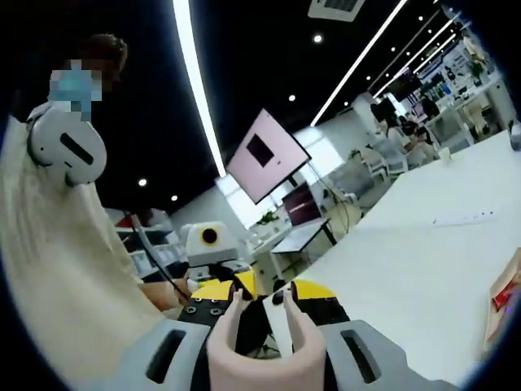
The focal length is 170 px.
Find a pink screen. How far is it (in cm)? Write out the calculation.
Position in the image: (264, 155)
Edge pixels: (243, 140), (283, 180)
Size in the image = sqrt((283 - 243)**2 + (180 - 140)**2) = 57 px
Physical size ~ 33.4 cm
Depth = focal length * physical size / size in the image = 170 * 33.4 / 57 = 99.6 cm
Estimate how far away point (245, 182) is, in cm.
119.2
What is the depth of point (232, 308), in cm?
7.3
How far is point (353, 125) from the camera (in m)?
5.231
